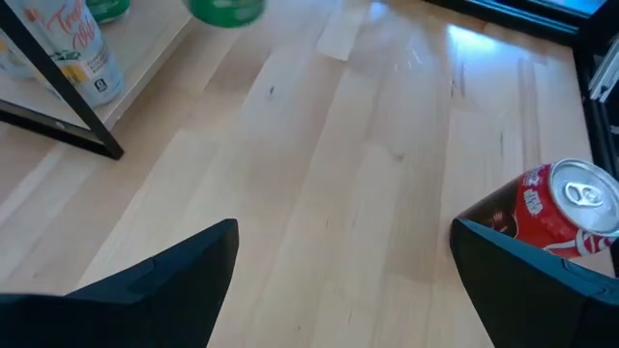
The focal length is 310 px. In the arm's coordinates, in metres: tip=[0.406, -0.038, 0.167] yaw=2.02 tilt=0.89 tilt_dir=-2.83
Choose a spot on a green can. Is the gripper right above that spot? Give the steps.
Green can: at (103, 14)
Where the gripper would land: (291, 306)
Offset right in the picture ≈ -0.192 m
Offset up in the picture ≈ 0.240 m
Picture right, in the arm's axes = (cos(yaw), sin(yaw)) = (cos(2.02), sin(2.02)) = (-0.434, 0.901)
Picture up, in the arm's axes = (-sin(yaw), cos(yaw)) = (-0.901, -0.434)
Move = offset right × picture right + offset up × picture up = -0.192 × (-0.434, 0.901) + 0.240 × (-0.901, -0.434) = (-0.133, -0.277) m
Target = tip + move = (0.406, -0.038) + (-0.133, -0.277) = (0.273, -0.315) m
Distance to move = √((-0.133)² + (-0.277)²) = 0.307 m
Lined up (within 0.02 m)? 0.307 ≥ 0.02, so no
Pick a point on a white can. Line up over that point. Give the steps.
White can: at (59, 20)
Where the gripper would land: (291, 306)
Offset right in the picture ≈ -0.166 m
Offset up in the picture ≈ 0.148 m
Picture right, in the arm's axes = (cos(yaw), sin(yaw)) = (cos(2.02), sin(2.02)) = (-0.434, 0.901)
Picture up, in the arm's axes = (-sin(yaw), cos(yaw)) = (-0.901, -0.434)
Move = offset right × picture right + offset up × picture up = -0.166 × (-0.434, 0.901) + 0.148 × (-0.901, -0.434) = (-0.061, -0.214) m
Target = tip + move = (0.406, -0.038) + (-0.061, -0.214) = (0.345, -0.252) m
Distance to move = √((-0.061)² + (-0.214)²) = 0.223 m
Already lined up (within 0.02 m)? 0.223 ≥ 0.02, so no
